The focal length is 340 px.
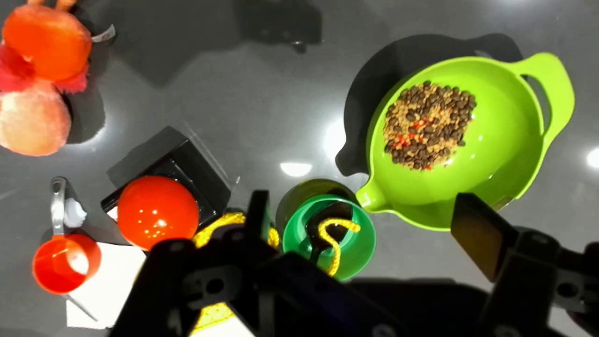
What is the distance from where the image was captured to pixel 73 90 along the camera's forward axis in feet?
1.319

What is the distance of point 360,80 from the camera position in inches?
16.89

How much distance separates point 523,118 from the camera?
38.7cm

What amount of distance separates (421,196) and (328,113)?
6.32 inches

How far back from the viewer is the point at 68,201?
0.467 meters

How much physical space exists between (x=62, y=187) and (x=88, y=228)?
0.066 metres

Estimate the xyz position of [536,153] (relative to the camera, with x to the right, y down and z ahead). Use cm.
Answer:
(25.9, -1.7, 37.8)

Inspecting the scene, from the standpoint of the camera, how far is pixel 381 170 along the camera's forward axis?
43.8 centimetres

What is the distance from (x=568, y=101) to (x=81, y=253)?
0.620 m

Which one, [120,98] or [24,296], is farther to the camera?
[24,296]

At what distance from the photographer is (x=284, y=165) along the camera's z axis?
0.460m

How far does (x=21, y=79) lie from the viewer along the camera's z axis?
1.133 ft

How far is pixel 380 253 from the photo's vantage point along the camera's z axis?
0.504m

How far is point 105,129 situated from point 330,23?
0.314m

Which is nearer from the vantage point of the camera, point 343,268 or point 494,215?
point 494,215

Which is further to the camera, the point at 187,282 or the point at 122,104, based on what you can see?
the point at 122,104

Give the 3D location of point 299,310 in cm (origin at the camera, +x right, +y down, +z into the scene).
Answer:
(0.0, 3.4, 8.2)
